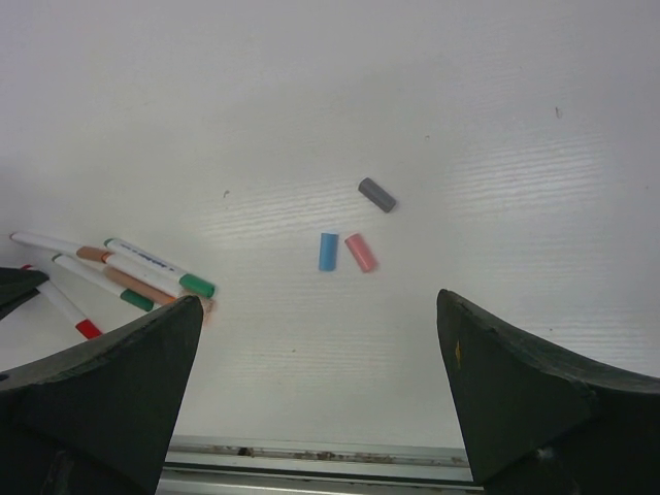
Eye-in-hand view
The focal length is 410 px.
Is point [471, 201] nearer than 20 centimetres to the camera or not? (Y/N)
N
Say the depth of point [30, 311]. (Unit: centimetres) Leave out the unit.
42.3
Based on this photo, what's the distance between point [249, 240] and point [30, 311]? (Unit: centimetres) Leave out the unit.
26.4
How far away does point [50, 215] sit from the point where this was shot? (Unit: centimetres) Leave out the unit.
41.5
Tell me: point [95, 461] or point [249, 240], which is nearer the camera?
point [95, 461]
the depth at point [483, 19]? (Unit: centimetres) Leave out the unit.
30.2
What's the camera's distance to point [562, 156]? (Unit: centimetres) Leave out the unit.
28.9
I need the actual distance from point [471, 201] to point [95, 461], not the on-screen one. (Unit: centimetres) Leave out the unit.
28.2
